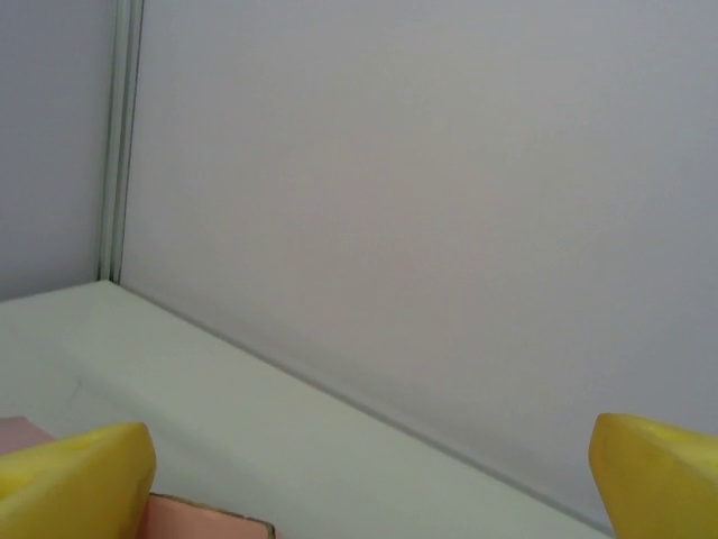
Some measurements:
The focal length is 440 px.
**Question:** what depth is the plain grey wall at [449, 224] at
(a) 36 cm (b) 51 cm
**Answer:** (b) 51 cm

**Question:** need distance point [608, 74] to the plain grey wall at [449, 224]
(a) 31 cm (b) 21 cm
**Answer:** (b) 21 cm

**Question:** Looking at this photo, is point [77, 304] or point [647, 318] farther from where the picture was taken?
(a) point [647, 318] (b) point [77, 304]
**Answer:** (b) point [77, 304]

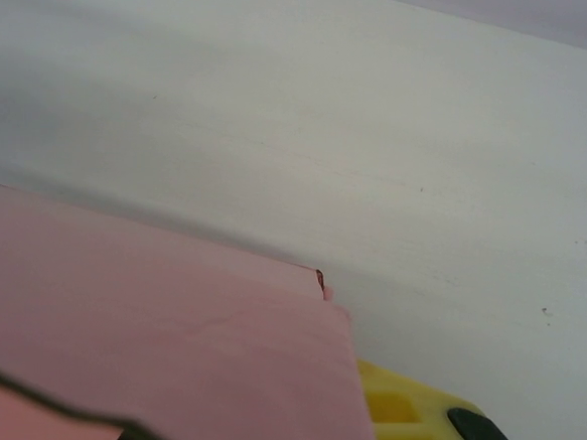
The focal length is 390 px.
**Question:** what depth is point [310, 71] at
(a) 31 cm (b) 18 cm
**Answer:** (a) 31 cm

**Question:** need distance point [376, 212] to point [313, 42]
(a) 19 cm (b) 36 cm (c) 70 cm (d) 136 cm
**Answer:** (a) 19 cm

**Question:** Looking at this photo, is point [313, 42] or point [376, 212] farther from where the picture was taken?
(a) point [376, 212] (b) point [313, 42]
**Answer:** (b) point [313, 42]

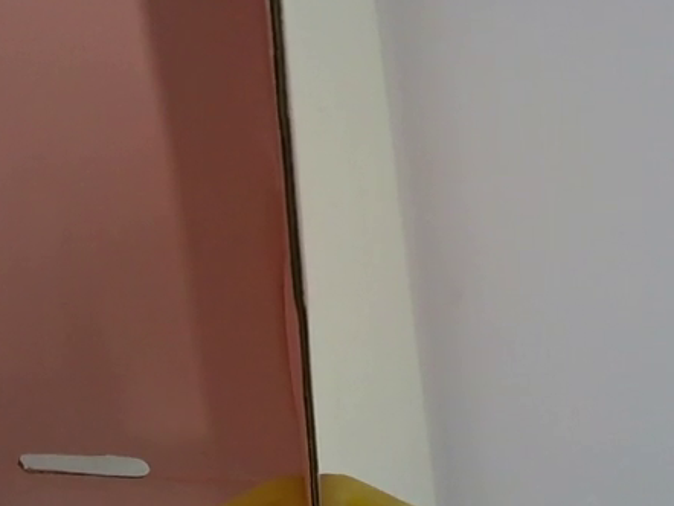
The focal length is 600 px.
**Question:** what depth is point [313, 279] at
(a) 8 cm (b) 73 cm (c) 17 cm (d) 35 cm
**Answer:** (d) 35 cm

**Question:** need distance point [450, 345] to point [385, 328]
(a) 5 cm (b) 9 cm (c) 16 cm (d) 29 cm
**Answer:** (b) 9 cm

